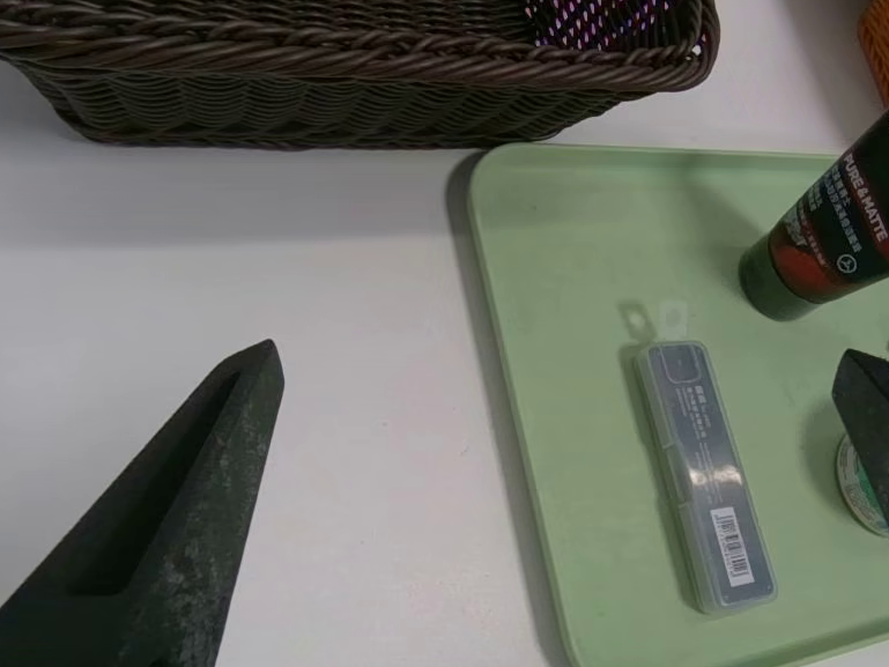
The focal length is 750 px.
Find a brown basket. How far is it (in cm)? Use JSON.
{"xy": [265, 59], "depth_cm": 24.1}
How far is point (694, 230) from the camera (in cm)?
40.6
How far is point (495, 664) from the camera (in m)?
0.29
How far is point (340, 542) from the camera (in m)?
0.29
